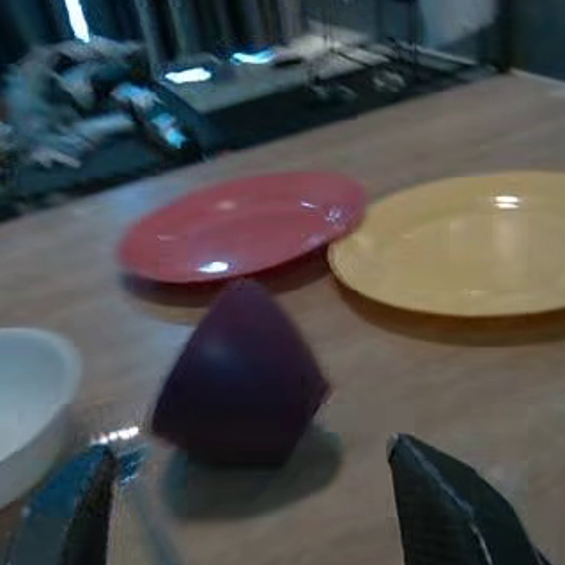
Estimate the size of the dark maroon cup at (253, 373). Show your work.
True size ≈ 7.9 cm
Edge pixels: (199, 459), (289, 319)
Size in pixels = sqrt((289 - 199)^2 + (459 - 319)^2) = 166 px
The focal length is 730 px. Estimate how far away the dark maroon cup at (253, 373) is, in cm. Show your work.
Depth = focal length * true size / size in pixels = 730 * 7.9 / 166 = 34.7 cm
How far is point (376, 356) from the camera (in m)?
0.433
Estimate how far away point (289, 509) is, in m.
0.340
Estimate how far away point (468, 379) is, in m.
0.393
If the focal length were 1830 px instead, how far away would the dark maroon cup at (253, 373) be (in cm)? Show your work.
Depth = focal length * true size / size in pixels = 1830 * 7.9 / 166 = 87.1 cm
